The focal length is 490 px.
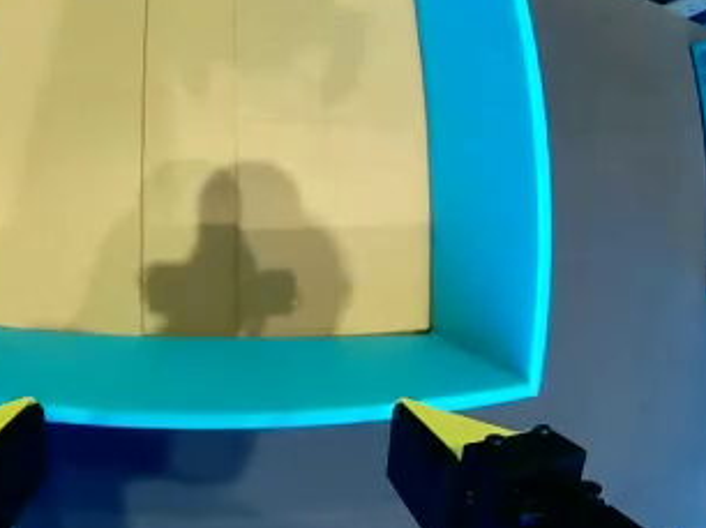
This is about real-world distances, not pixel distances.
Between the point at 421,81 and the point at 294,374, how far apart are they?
23.8 centimetres

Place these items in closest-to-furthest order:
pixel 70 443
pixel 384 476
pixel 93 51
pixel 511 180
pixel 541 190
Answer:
1. pixel 541 190
2. pixel 511 180
3. pixel 93 51
4. pixel 70 443
5. pixel 384 476

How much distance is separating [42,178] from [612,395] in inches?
21.99

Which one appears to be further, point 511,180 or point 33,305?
point 33,305

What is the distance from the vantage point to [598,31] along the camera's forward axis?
0.418 m

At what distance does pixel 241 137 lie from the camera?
0.324 meters

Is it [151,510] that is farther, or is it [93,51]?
[151,510]

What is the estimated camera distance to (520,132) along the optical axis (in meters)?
0.248

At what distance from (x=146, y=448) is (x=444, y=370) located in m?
0.225

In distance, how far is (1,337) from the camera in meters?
0.260

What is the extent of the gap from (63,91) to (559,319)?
45.0 centimetres

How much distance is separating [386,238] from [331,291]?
0.056 m

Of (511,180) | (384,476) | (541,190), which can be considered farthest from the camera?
(384,476)

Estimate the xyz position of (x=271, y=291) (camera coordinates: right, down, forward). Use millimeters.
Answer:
(-57, 19, 338)

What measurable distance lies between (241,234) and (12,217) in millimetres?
167

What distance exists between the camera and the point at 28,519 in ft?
1.000

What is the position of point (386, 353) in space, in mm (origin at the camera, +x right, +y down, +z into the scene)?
(23, 57, 309)

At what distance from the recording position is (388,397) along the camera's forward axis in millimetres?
233

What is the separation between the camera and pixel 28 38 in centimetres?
27.1

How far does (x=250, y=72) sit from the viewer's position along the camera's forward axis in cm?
32.2

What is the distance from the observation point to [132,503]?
1.078 ft

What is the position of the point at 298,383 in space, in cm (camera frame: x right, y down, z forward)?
(-2.6, 6.3, 24.9)

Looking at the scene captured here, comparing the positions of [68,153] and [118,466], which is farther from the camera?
[118,466]
